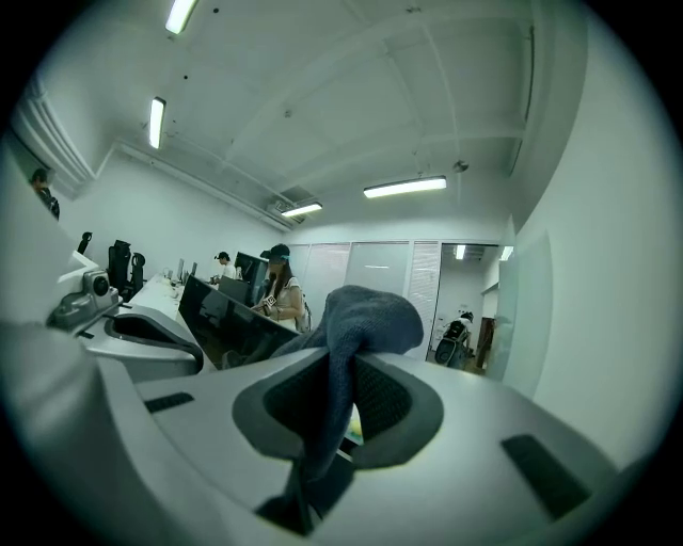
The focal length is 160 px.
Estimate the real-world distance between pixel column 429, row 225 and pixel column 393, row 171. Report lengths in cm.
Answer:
124 cm
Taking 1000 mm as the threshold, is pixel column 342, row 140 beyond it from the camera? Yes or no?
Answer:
Yes
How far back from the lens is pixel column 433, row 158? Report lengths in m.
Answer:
2.11 m
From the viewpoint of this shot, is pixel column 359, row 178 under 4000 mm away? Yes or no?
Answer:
Yes
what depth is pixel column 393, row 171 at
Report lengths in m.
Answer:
2.67 m
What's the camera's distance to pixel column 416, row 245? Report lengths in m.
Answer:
2.52 m
